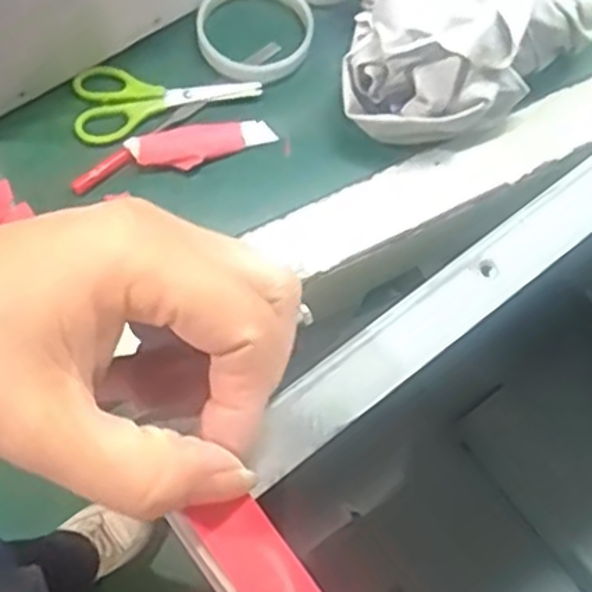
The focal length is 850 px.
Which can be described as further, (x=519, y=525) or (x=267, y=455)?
(x=519, y=525)

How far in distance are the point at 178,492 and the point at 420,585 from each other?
0.373 meters

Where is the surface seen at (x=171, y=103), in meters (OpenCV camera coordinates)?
(-0.087, -0.135, 0.584)

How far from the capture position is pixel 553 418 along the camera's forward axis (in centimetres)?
53.3

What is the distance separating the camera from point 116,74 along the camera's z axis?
1.915 feet

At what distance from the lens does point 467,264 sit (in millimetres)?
234

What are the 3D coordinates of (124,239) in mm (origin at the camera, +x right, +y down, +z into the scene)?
(-38, -12, 184)

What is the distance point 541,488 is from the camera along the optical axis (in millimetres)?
531

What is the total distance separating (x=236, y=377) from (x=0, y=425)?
0.052 m

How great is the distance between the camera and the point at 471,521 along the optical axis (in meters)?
0.533

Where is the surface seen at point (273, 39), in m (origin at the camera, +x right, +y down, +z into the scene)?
(-0.017, -0.189, 0.615)

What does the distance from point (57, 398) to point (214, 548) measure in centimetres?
5.5

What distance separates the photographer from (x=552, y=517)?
529 mm

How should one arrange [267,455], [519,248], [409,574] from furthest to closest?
[409,574], [519,248], [267,455]

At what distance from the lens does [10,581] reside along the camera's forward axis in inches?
18.80

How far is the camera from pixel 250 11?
0.619m

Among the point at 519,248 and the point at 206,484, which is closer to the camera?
the point at 206,484

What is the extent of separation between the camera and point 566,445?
53.2 centimetres

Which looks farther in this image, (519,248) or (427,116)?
(427,116)

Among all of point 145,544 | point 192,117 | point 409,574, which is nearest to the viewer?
point 409,574

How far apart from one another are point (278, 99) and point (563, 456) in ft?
0.977

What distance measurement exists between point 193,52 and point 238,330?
1.496ft
